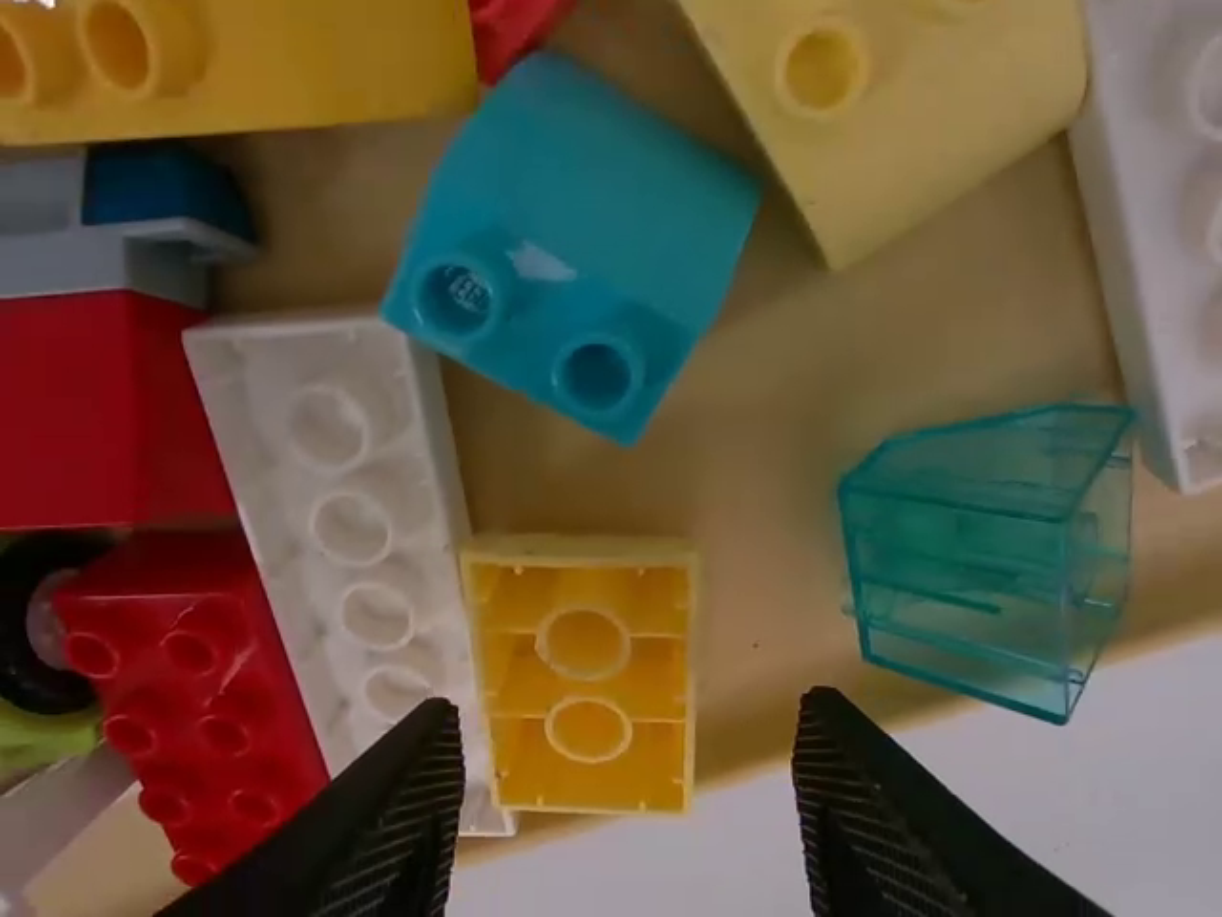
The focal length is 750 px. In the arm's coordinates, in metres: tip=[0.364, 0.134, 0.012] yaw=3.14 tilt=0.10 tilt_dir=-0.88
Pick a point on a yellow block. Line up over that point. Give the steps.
Yellow block: at (583, 677)
Spot straight below the gripper: (638, 653)
Error right in the image ~ -0.008 m
Error up in the image ~ -0.004 m
Image right, in the arm's axes = (cos(yaw), sin(yaw)) = (cos(3.14), sin(3.14)) = (-1.000, 0.002)
Image up, in the arm's axes = (-sin(yaw), cos(yaw)) = (-0.002, -1.000)
Move = error right * image right + error up * image up = -0.008 * (-1.000, 0.002) + (-0.004) * (-0.002, -1.000) = (0.008, 0.004) m
New position = tip + move = (0.364, 0.134) + (0.008, 0.004) = (0.372, 0.138) m
Distance to move = sqrt(0.008**2 + 0.004**2) = 0.009 m
Lined up to begin with (within 0.02 m)? 0.009 < 0.02, so yes
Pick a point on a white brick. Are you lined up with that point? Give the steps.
White brick: at (354, 518)
Spot straight below the gripper: (638, 653)
Error right in the image ~ -0.042 m
Error up in the image ~ 0.019 m
Image right, in the arm's axes = (cos(yaw), sin(yaw)) = (cos(3.14), sin(3.14)) = (-1.000, 0.002)
Image up, in the arm's axes = (-sin(yaw), cos(yaw)) = (-0.002, -1.000)
Move = error right * image right + error up * image up = -0.042 * (-1.000, 0.002) + 0.019 * (-0.002, -1.000) = (0.042, -0.019) m
New position = tip + move = (0.364, 0.134) + (0.042, -0.019) = (0.406, 0.115) m
Distance to move = sqrt(0.042**2 + (-0.019)**2) = 0.046 m
Lined up (within 0.02 m)? 0.046 >= 0.02, so no
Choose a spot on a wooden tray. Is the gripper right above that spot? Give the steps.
Wooden tray: at (762, 554)
Spot straight below the gripper: (638, 653)
Error right in the image ~ 0.020 m
Error up in the image ~ 0.008 m
Image right, in the arm's axes = (cos(yaw), sin(yaw)) = (cos(3.14), sin(3.14)) = (-1.000, 0.002)
Image up, in the arm's axes = (-sin(yaw), cos(yaw)) = (-0.002, -1.000)
Move = error right * image right + error up * image up = 0.020 * (-1.000, 0.002) + 0.008 * (-0.002, -1.000) = (-0.020, -0.008) m
New position = tip + move = (0.364, 0.134) + (-0.020, -0.008) = (0.344, 0.126) m
Distance to move = sqrt((-0.020)**2 + (-0.008)**2) = 0.022 m
Lined up (within 0.02 m)? 0.022 >= 0.02, so no
